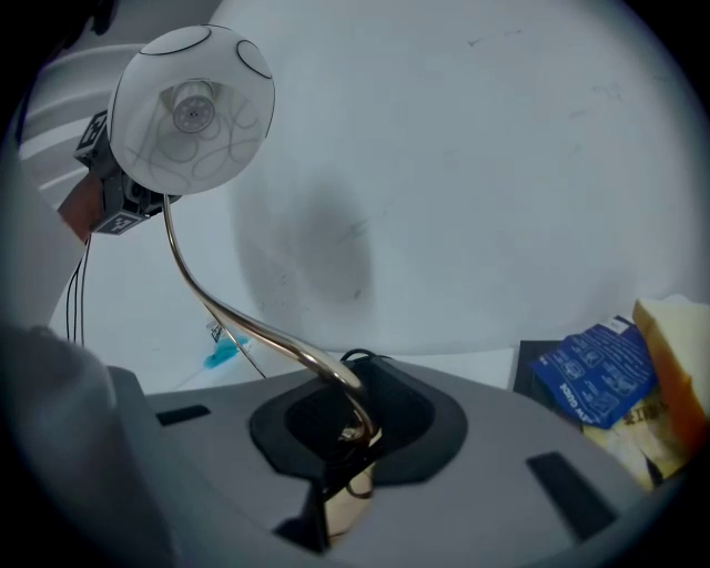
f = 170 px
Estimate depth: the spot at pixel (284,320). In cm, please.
37.5 centimeters.

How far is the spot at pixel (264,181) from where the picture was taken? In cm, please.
Close to 24.4 centimeters.

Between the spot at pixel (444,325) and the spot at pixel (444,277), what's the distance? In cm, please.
They're about 6.0 centimeters apart.

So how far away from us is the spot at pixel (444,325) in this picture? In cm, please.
Approximately 18.1 centimeters.

